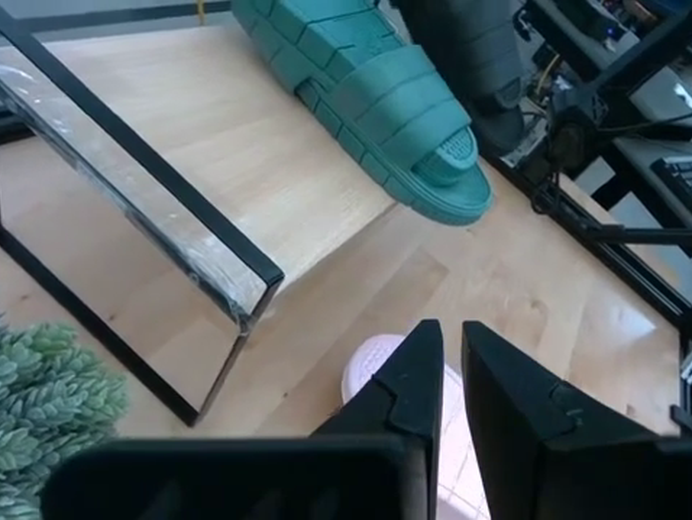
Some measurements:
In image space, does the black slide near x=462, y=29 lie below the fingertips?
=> No.
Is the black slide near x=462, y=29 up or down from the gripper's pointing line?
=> Move up.
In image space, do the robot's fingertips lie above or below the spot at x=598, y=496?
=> In the frame, the robot's fingertips are above the spot at x=598, y=496.
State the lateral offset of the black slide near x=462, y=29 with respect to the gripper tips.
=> Estimate: 2.8 centimetres right.
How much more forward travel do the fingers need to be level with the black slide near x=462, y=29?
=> 32.6 centimetres in the pointing direction.
